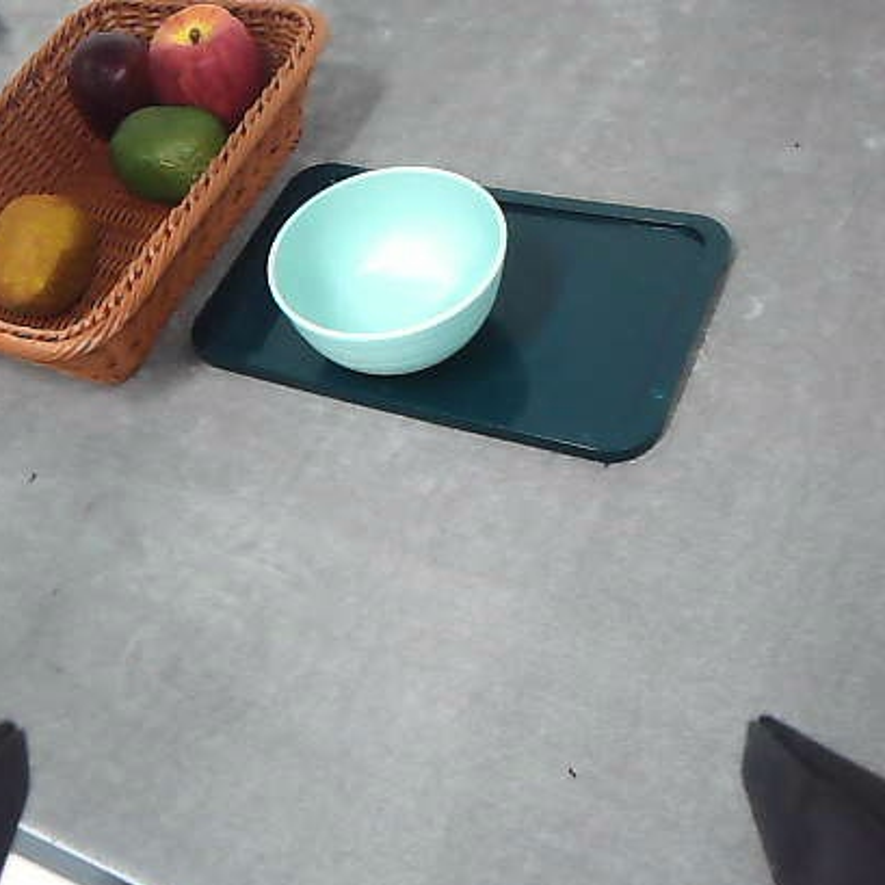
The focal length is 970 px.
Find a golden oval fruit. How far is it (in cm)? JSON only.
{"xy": [37, 254], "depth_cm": 54.4}
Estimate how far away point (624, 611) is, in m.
0.420
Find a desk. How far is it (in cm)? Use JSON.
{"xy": [433, 652], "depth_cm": 42.7}
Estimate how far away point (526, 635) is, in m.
0.422
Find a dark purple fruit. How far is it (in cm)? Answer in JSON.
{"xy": [111, 74], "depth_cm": 60.2}
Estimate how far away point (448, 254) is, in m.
0.518
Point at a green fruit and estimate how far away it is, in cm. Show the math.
Position in the image: (169, 148)
Edge pixels: (131, 189), (192, 107)
Apparent size = sqrt((192 - 131)**2 + (189 - 107)**2) = 102 px
Physical size ~ 5.9 cm
Depth = focal length * physical size / apparent size = 970 * 5.9 / 102 = 56.1 cm
